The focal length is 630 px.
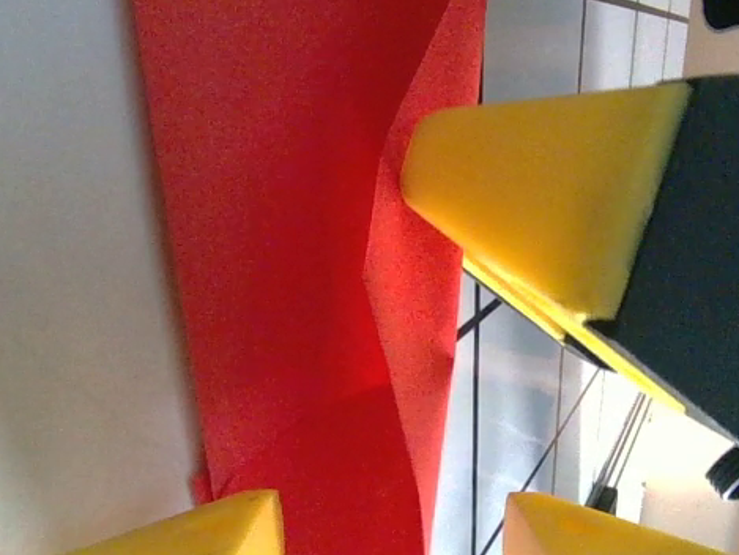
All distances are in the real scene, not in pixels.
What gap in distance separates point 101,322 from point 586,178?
6.8 centimetres

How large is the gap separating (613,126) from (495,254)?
23 mm

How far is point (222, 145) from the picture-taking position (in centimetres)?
9.5

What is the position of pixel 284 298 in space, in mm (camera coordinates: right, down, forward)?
(-15, 4, 111)

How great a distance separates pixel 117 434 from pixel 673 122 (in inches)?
3.41

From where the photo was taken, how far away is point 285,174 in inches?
4.18

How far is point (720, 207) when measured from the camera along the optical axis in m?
0.082

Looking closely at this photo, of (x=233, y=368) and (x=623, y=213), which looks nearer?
(x=623, y=213)

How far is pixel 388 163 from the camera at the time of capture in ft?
0.345

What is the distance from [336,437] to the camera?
0.398 feet

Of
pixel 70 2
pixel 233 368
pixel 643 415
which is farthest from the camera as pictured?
pixel 643 415

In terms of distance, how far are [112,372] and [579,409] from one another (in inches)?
11.96

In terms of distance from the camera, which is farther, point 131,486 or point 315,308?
point 315,308

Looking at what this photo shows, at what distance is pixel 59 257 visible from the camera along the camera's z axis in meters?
0.077

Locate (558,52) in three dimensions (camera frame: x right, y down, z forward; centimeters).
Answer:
(6.8, -8.1, 22.5)

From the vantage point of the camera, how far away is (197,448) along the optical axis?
0.102 metres

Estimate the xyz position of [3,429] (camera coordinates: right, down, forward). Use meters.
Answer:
(-0.044, 0.018, 0.074)

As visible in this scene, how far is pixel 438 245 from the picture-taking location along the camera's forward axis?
0.118m

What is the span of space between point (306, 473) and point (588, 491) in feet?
1.127

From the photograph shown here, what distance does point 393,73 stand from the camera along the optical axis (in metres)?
0.121

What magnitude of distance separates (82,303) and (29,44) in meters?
0.031

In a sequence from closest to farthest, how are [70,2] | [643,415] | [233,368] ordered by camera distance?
[70,2]
[233,368]
[643,415]

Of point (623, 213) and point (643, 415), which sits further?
point (643, 415)
